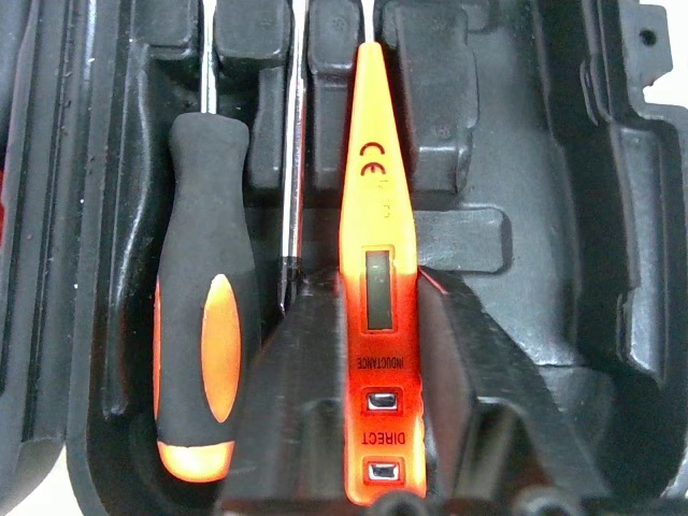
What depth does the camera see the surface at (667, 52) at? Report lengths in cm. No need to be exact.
11
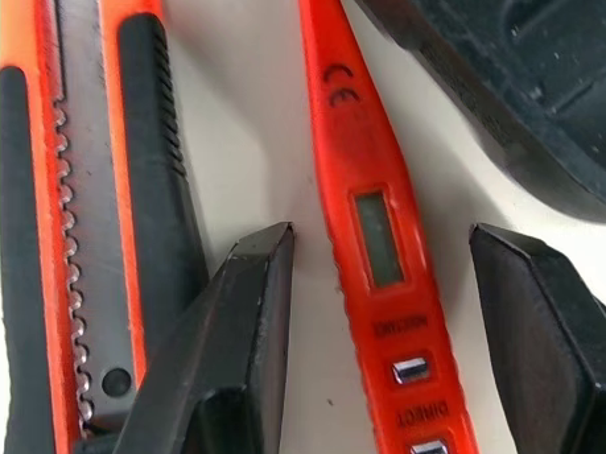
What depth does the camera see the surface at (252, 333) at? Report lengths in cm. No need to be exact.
7
